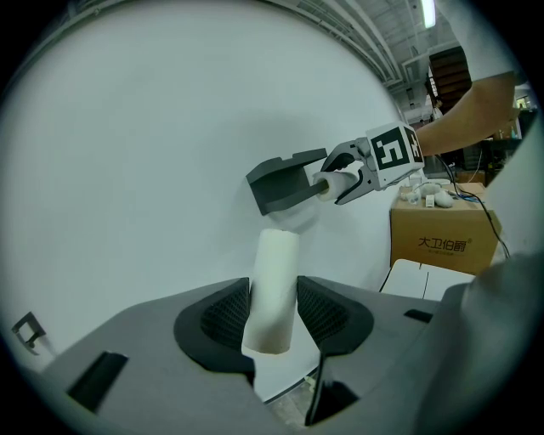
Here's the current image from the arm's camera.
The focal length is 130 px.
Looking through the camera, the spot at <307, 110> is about 35.5cm away.
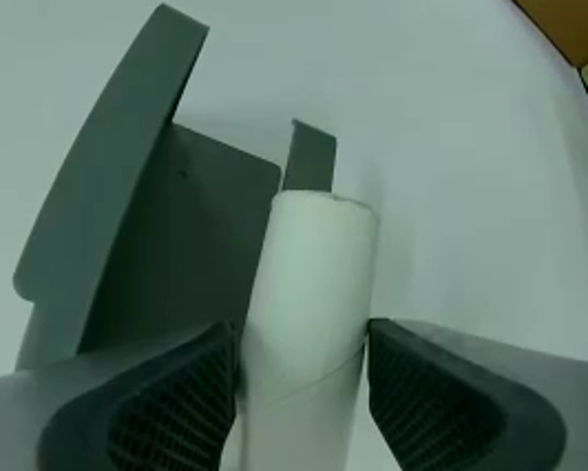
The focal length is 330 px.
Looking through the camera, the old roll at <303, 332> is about 10.4cm away.
